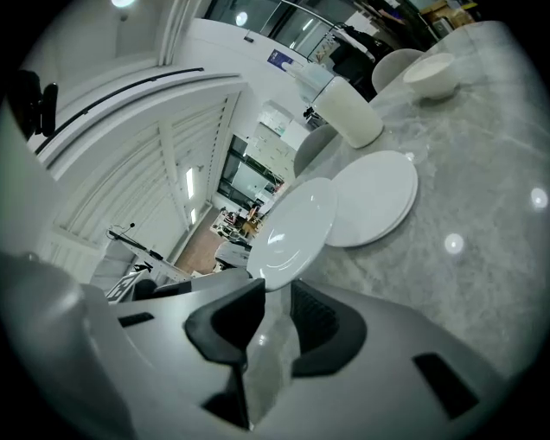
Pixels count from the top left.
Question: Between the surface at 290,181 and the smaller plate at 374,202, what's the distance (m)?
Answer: 3.322 m

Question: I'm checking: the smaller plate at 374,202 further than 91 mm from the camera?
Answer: yes

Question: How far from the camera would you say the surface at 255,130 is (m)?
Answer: 2.514 m

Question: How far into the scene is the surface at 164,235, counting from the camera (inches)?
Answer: 133.6 in

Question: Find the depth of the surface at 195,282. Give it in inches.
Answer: 4.6 in

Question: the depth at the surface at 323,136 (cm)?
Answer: 40.9 cm

